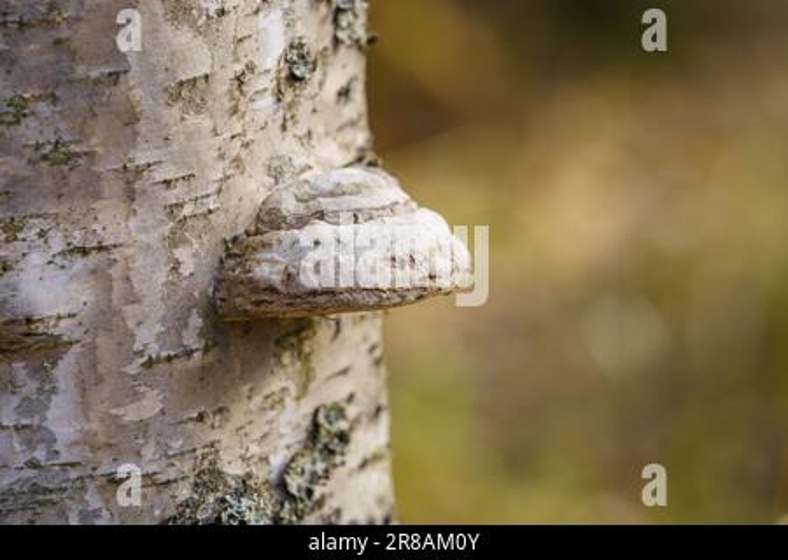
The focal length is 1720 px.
Question: I want to know how far the polypore mushroom is from the camera.
A. 94.9 in
B. 33.0 in
C. 56.0 in
Answer: B.

